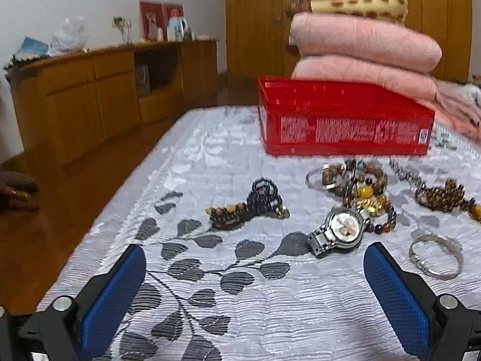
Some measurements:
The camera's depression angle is 29°.
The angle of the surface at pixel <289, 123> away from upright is 1°.
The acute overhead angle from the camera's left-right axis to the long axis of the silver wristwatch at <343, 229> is 16°.
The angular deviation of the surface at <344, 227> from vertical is 56°.
